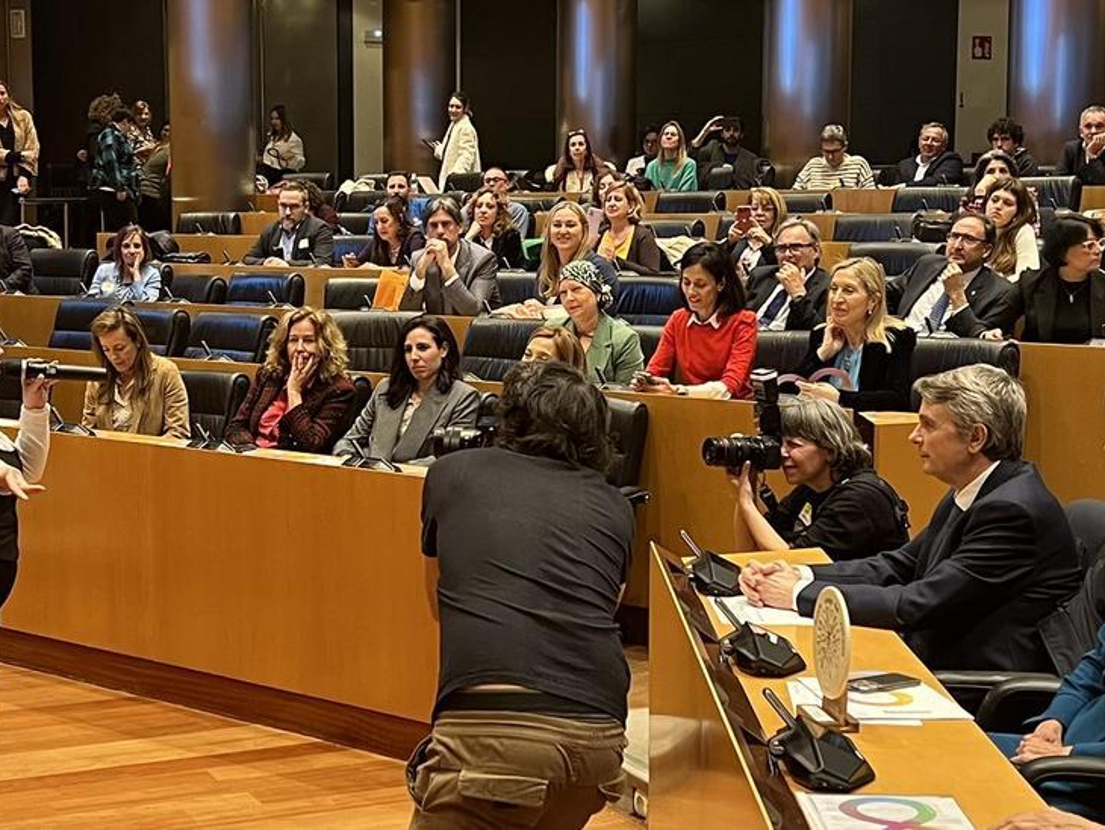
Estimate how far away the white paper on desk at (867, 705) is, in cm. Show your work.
Opposite edges: (788, 698), (959, 705)
Actual size across the view: about 25.0 cm
Size in the image = sqrt((959 - 788)^2 + (705 - 698)^2) = 171 px
Focal length: about 1910 px
Distance = focal length * actual size / size in the image = 1910 * 25.0 / 171 = 279.2 cm
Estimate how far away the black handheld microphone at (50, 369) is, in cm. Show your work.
Opposite edges: (4, 369), (107, 371)
Actual size across the view: about 21.0 cm
Size in the image = sqrt((107 - 4)^2 + (371 - 369)^2) = 103 px
Distance = focal length * actual size / size in the image = 1910 * 21.0 / 103 = 389.4 cm
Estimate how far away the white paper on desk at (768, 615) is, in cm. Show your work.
Opposite edges: (719, 608), (811, 618)
Actual size across the view: about 16.2 cm
Size in the image = sqrt((811 - 719)^2 + (618 - 608)^2) = 93 px
Distance = focal length * actual size / size in the image = 1910 * 16.2 / 93 = 332.7 cm
